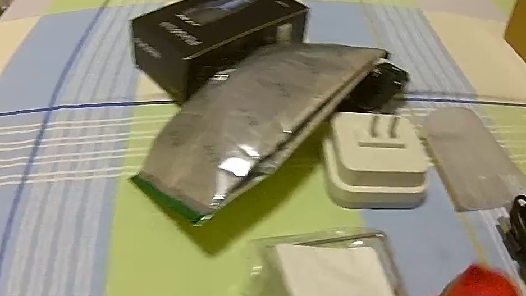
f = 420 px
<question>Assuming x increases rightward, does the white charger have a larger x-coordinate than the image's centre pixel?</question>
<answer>yes</answer>
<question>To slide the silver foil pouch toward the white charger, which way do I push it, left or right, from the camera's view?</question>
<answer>right</answer>
